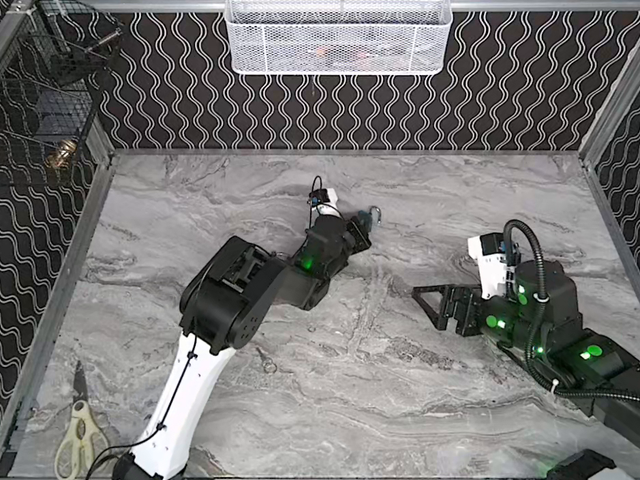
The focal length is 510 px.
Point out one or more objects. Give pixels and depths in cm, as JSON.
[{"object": "black wire mesh basket", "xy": [28, 120], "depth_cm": 95.6}, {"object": "white wire mesh basket", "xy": [300, 34], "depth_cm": 61.6}]
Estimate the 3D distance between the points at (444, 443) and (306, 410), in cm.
23.1
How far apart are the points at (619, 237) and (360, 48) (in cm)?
72.3
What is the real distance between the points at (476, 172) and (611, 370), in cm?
68.3
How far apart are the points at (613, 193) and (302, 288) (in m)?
0.82
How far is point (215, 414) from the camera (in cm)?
85.6
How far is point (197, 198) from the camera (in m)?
1.15
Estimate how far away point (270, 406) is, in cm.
85.9
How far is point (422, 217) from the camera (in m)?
1.13
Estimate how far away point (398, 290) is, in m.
1.00
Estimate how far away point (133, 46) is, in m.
1.05
